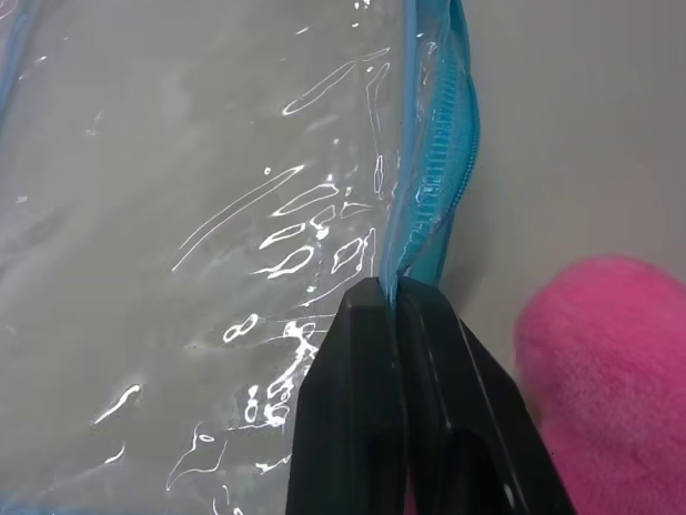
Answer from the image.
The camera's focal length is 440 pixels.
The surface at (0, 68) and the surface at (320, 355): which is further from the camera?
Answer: The surface at (0, 68)
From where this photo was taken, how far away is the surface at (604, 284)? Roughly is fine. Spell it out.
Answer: Ten centimetres
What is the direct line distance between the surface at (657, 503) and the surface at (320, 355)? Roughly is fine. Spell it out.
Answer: Eight centimetres
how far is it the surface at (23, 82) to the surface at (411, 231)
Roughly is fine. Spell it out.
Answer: Twenty-one centimetres
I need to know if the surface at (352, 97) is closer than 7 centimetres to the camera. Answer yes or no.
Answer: No
